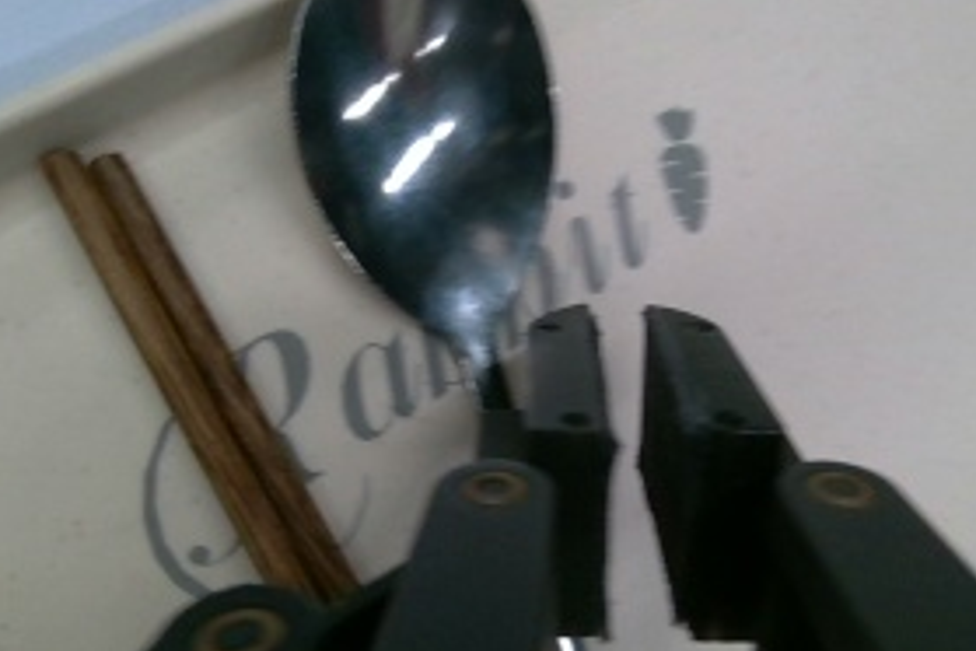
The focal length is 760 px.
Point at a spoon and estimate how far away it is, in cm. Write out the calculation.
Location: (421, 99)
Edges: (316, 192), (547, 192)
Size in pixels = 547 - 316 = 231 px
Physical size ≈ 3.1 cm
Distance = focal length * physical size / size in pixels = 760 * 3.1 / 231 = 10.2 cm
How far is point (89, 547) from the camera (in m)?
0.096
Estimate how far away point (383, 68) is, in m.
0.098
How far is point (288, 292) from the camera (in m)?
0.104
